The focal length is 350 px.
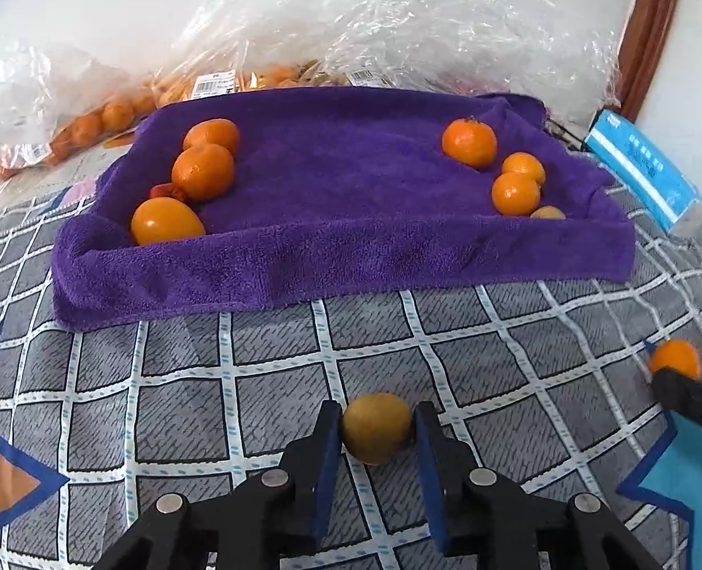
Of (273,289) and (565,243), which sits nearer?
(273,289)

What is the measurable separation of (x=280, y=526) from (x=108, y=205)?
17.5 centimetres

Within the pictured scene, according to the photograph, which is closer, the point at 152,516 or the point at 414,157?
the point at 152,516

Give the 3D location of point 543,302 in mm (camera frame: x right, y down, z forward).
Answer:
(107, 8, 174)

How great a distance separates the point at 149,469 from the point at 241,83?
340 millimetres

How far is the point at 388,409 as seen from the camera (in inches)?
4.20

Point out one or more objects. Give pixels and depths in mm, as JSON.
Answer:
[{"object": "small yellow-brown fruit", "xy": [376, 427], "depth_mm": 103}, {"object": "purple towel tray", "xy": [325, 258], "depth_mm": 146}]

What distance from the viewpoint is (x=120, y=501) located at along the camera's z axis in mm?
89

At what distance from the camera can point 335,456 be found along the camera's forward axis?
94 millimetres

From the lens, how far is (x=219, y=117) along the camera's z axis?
0.844ft

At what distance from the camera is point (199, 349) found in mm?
138

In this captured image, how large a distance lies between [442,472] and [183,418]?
98 millimetres

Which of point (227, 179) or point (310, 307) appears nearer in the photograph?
point (310, 307)

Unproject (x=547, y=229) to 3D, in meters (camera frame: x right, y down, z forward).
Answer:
(0.103, -0.032, 0.163)

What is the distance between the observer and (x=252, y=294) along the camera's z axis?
14.6 centimetres

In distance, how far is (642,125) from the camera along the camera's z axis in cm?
42.3

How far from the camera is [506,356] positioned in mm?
146

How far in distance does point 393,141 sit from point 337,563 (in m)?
0.279
